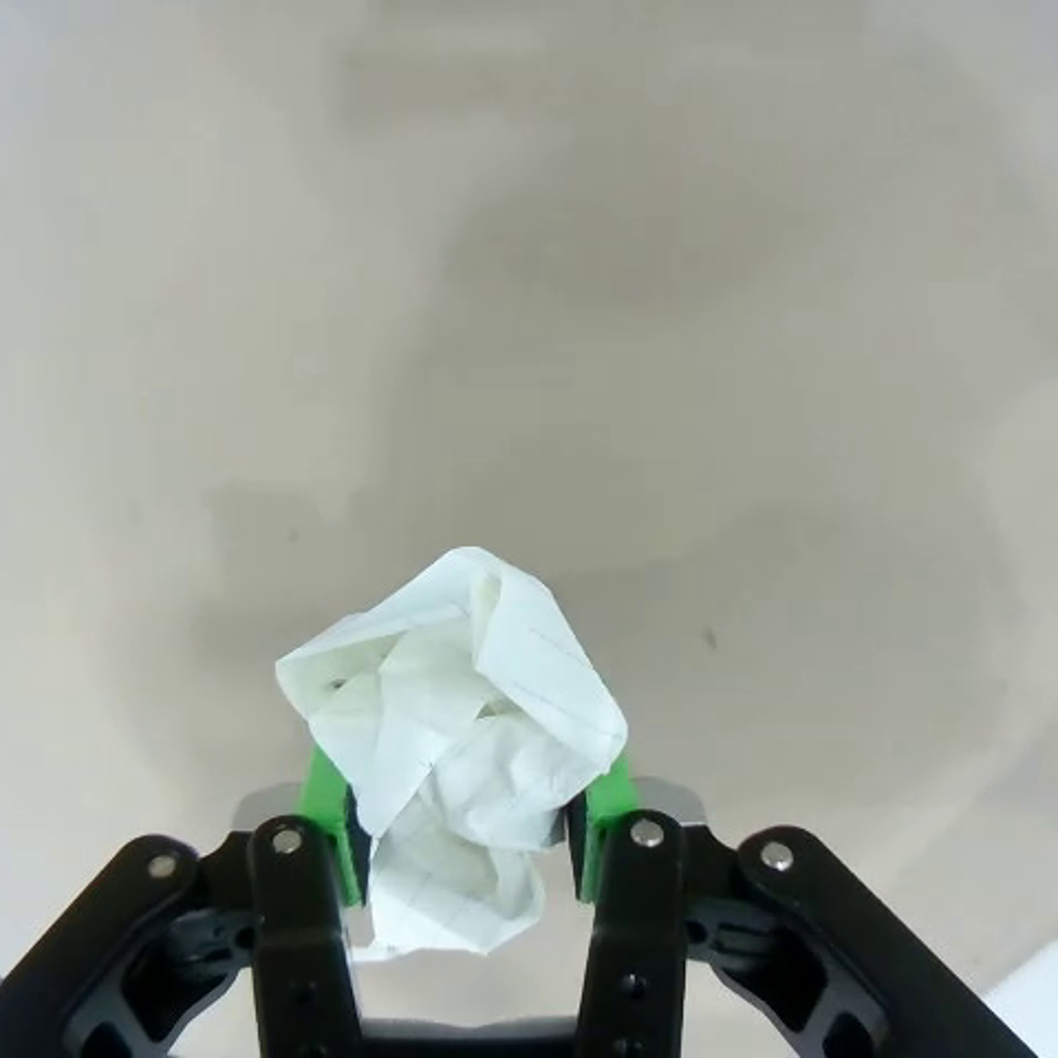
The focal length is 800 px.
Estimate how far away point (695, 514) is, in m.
0.148
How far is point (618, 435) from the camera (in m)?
0.141
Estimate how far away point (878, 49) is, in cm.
9.9
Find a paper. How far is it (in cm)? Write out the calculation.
Position in the image: (463, 715)
Opposite edges: (351, 784), (619, 710)
Size in the image = √((619 − 351)² + (784 − 710)²) = 278 px
True size ≈ 4.2 cm
Depth = focal length × true size / size in the image = 800 × 4.2 / 278 = 12.1 cm
